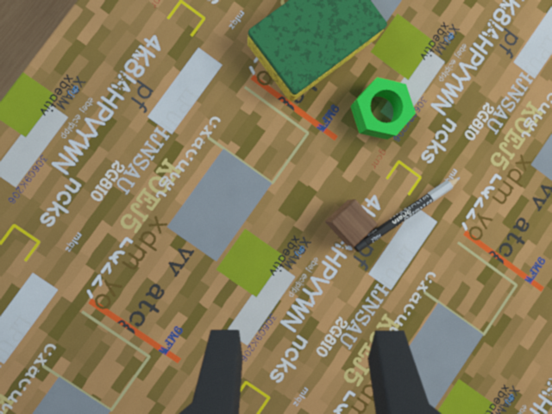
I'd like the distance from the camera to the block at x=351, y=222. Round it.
~32 cm

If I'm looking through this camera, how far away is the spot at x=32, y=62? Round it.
~33 cm

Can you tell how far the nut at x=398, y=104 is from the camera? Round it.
~34 cm

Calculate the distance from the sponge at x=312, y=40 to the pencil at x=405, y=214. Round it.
~14 cm

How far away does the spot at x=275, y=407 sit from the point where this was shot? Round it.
~34 cm

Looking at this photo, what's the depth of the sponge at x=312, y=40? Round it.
~32 cm

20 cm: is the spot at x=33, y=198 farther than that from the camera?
yes

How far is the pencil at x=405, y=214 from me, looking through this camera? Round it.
~34 cm

